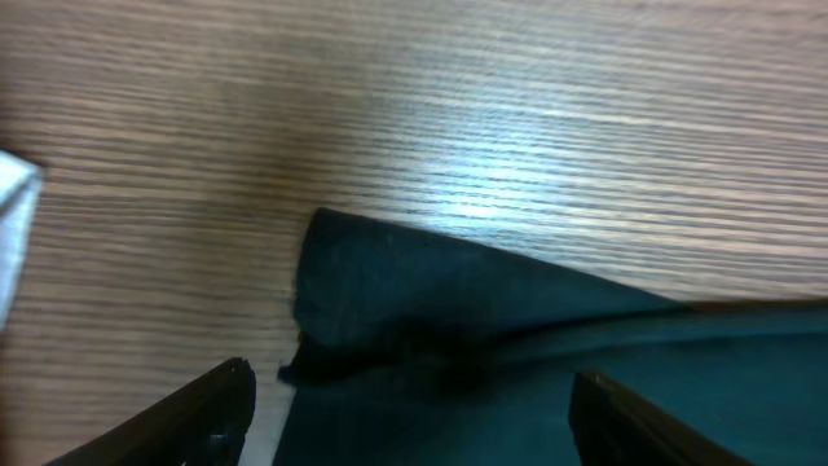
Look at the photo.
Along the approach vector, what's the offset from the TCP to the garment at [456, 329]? 0.05 m.
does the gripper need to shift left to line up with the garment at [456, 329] No.
